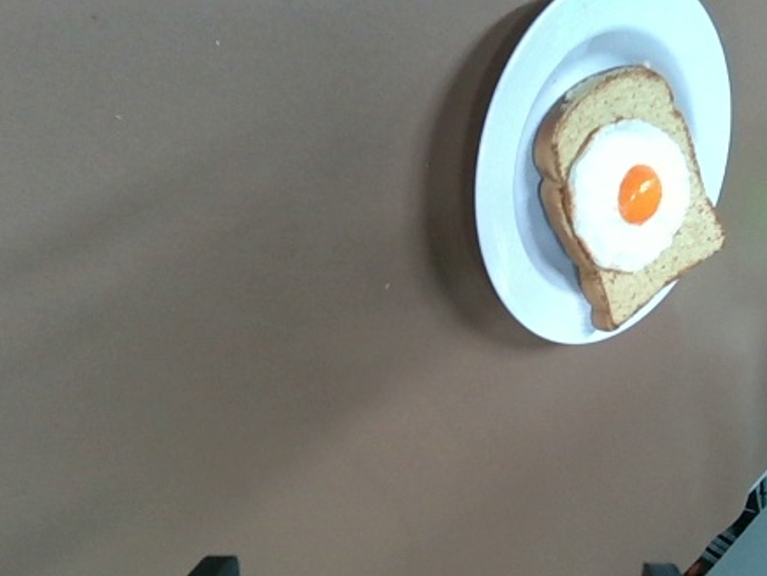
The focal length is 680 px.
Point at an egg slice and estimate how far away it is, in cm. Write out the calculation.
Location: (629, 176)
Endpoints: (630, 120), (630, 271)
Apparent size = 271 − 120 = 151 px
True size ≈ 9.0 cm
Depth = focal length × true size ÷ apparent size = 680 × 9.0 ÷ 151 = 40.5 cm
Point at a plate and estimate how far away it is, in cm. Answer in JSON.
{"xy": [625, 14], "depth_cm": 37.2}
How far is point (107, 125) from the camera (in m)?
0.265
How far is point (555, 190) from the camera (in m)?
0.399
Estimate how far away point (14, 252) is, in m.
0.259
